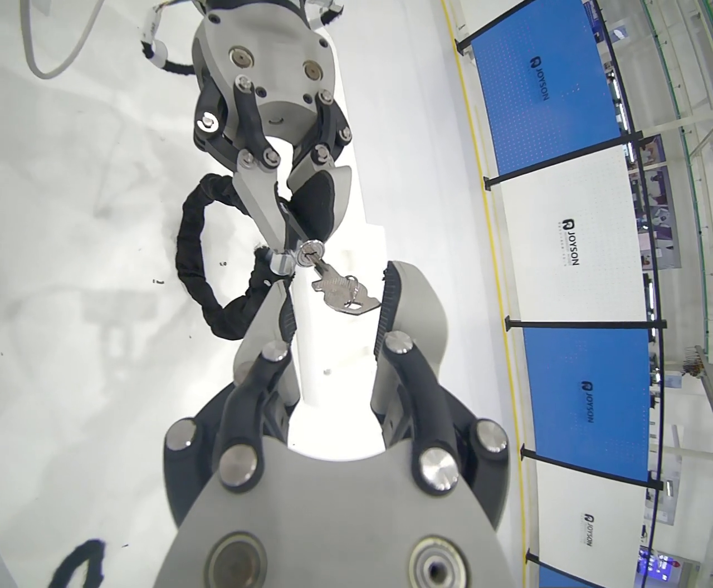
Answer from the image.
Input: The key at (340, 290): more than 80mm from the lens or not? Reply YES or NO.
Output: YES
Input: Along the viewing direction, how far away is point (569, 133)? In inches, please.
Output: 83.9
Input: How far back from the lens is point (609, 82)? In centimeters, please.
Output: 186.7
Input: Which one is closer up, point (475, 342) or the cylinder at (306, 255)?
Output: cylinder at (306, 255)
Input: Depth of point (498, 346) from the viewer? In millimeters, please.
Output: 2501
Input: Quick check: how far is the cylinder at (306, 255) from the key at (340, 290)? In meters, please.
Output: 0.035
